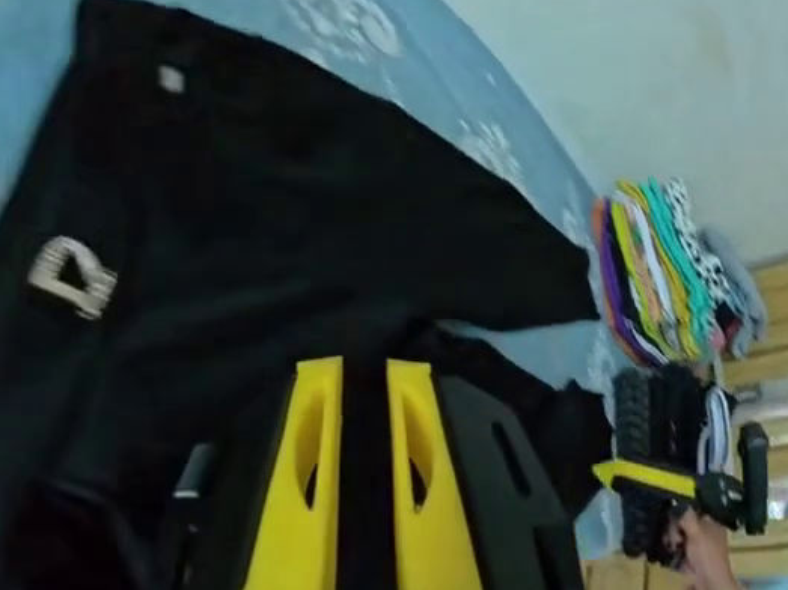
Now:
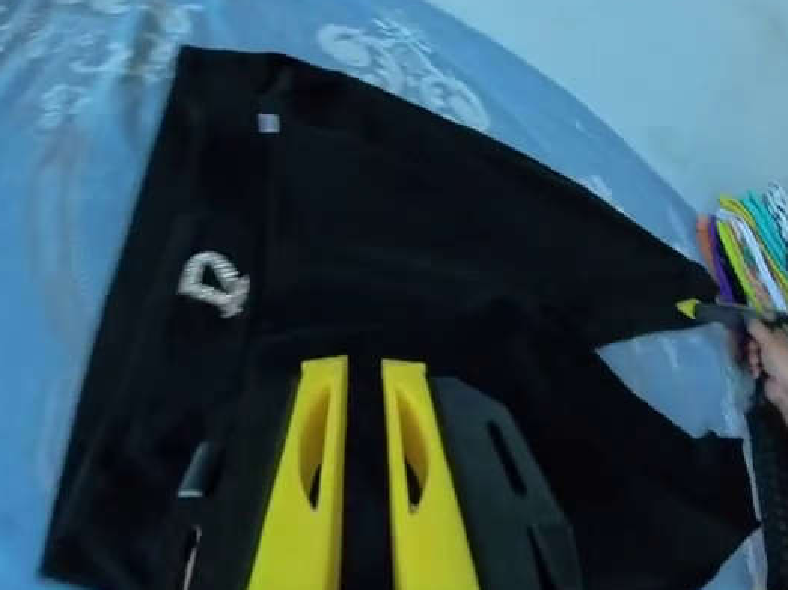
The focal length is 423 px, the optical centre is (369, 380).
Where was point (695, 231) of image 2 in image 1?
[589, 208]
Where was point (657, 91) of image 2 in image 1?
[578, 69]
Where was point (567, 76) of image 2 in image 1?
[492, 36]
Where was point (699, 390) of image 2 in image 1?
[566, 346]
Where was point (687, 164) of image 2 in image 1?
[594, 146]
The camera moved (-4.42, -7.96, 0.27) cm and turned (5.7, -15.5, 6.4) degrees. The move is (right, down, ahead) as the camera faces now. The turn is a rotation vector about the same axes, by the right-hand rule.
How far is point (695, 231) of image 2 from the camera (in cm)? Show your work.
Match in image 1: (589, 208)
Lens distortion: too large to triangulate
Depth by eye ≈ 100.6 cm
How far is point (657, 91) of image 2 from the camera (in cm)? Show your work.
Match in image 1: (578, 69)
Lens distortion: too large to triangulate
Depth by eye ≈ 77.4 cm
